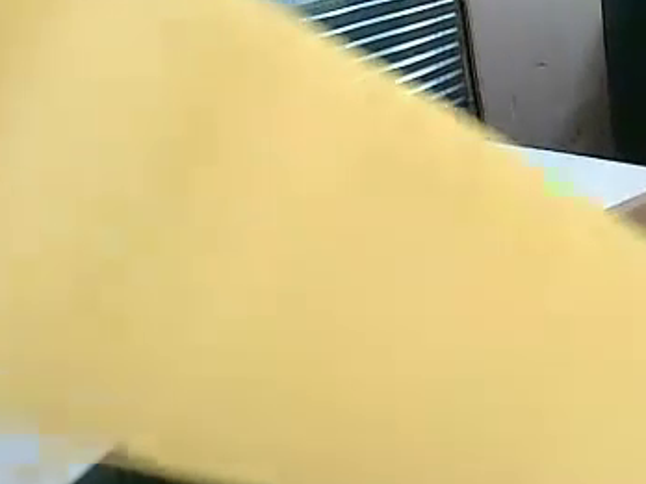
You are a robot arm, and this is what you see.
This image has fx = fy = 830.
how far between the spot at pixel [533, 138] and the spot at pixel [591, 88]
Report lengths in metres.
Looks like 0.235 m.
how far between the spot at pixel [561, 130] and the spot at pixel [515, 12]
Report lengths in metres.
Looks like 0.244 m.
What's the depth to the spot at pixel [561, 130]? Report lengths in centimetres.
Estimated at 134.5 cm.
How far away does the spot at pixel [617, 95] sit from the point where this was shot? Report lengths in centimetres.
Roughly 152.9 cm from the viewpoint.
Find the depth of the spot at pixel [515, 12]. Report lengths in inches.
It's about 46.8 in away.
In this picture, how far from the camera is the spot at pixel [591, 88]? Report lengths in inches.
It's roughly 56.1 in from the lens.
